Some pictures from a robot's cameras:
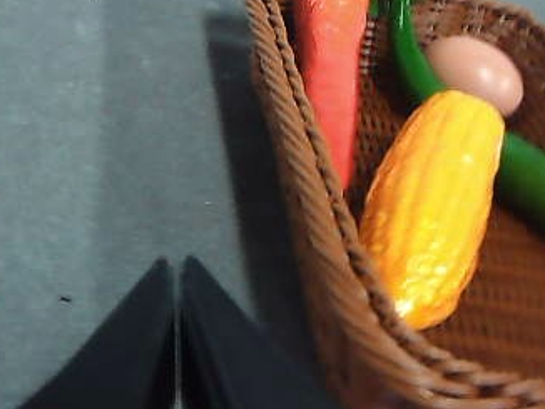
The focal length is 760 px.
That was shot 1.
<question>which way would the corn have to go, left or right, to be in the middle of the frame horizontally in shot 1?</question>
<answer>left</answer>
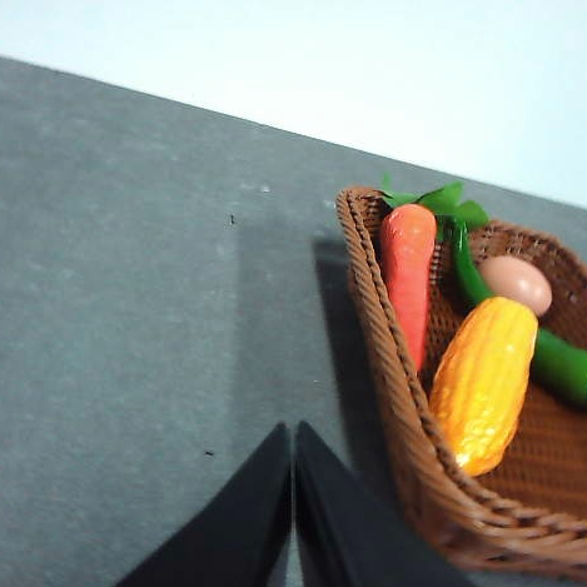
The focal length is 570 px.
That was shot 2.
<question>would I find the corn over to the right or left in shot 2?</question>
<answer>right</answer>
